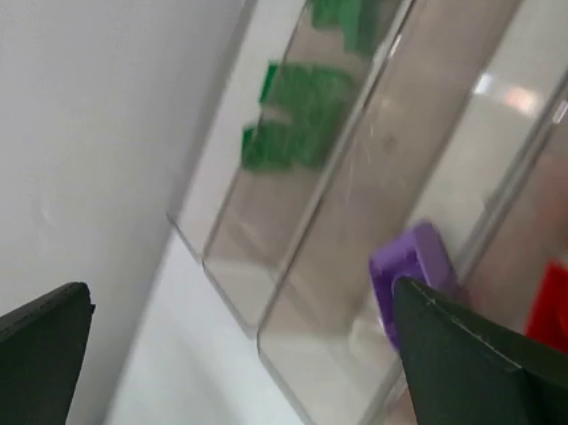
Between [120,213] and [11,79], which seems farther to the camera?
[120,213]

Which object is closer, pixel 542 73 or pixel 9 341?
pixel 9 341

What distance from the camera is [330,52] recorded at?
0.985 feet

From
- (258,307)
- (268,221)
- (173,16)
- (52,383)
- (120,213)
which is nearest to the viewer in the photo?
(52,383)

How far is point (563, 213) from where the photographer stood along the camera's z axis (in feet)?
0.705

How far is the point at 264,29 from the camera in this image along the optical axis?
0.430m

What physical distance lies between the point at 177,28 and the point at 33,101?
15.8 centimetres

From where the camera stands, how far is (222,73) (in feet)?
1.889

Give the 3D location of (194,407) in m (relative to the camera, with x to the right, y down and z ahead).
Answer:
(-0.072, 0.158, 0.419)

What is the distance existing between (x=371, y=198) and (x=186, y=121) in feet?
1.185

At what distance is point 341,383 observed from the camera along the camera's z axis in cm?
26.5

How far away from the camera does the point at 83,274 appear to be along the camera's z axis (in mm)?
573

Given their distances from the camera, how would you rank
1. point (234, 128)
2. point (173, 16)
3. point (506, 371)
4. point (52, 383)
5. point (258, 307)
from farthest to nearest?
point (173, 16), point (234, 128), point (258, 307), point (52, 383), point (506, 371)

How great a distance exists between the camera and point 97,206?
55.3 centimetres

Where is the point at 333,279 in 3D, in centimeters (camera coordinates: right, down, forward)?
(2.5, 3.4, 27.1)

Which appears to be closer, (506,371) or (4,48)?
(506,371)

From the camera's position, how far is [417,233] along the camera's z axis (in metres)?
0.246

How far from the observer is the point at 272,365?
25.2 centimetres

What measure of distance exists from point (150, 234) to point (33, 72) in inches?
8.47

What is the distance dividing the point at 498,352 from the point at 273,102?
226 mm

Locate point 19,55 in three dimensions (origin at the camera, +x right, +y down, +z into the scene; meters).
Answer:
(-0.237, -0.141, 0.459)

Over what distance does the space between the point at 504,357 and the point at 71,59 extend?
0.491 m

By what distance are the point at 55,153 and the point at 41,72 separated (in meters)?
0.079
